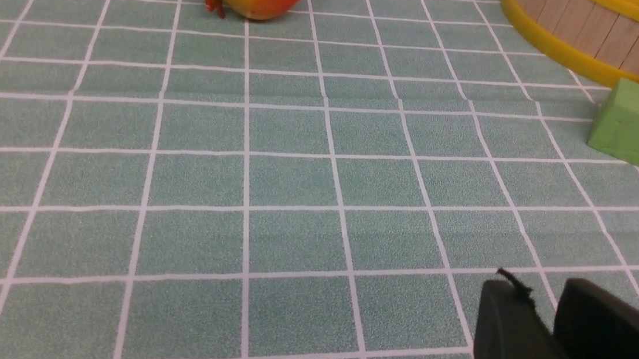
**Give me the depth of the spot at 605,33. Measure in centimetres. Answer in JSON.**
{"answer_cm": 35.4}

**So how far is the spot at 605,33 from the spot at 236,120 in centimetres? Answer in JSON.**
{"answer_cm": 25.6}

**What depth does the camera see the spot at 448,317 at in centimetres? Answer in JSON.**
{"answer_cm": 22.9}

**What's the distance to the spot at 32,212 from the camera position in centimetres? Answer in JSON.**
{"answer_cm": 24.0}

